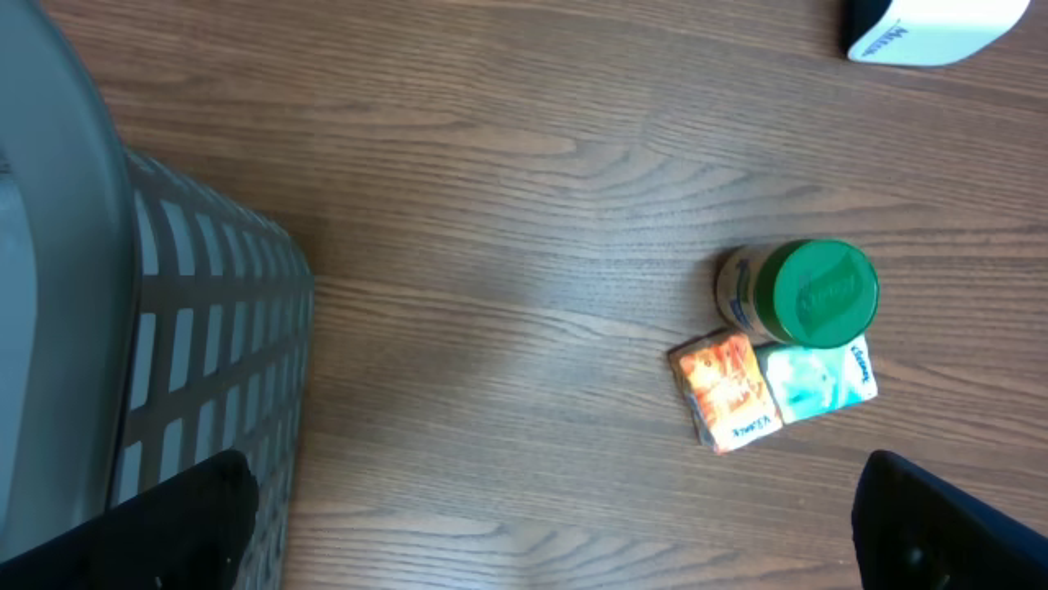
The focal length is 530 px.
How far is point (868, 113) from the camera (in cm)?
39.2
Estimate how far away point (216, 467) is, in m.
0.086
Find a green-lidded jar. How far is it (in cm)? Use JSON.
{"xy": [798, 287], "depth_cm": 30.9}
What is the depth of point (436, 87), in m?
0.373
